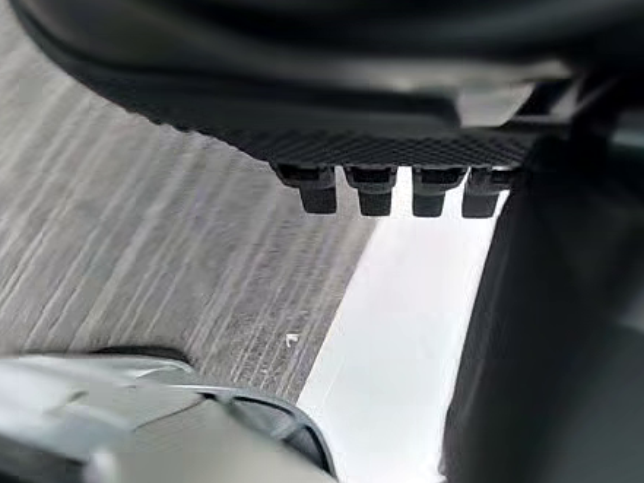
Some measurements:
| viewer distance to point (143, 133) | 60.3 centimetres |
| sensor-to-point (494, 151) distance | 6.0 centimetres |
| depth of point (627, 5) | 3.8 centimetres |
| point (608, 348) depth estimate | 4.5 centimetres |
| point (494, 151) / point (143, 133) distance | 60.8 centimetres |
